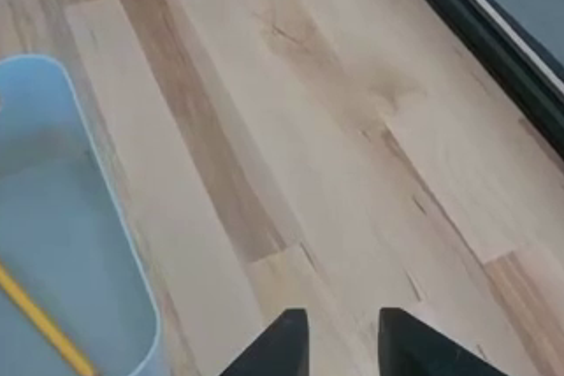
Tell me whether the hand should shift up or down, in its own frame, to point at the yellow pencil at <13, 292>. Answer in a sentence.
In the gripper frame, pointing straight at the yellow pencil at <13, 292> requires the gripper to move down.
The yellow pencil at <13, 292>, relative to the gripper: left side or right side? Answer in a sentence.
To grasp the yellow pencil at <13, 292>, the jaws have to slide left.
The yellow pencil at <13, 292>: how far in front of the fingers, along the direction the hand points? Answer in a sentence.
Depth-wise, along the approach, the yellow pencil at <13, 292> lies in front of the fingers by 18.9 cm.
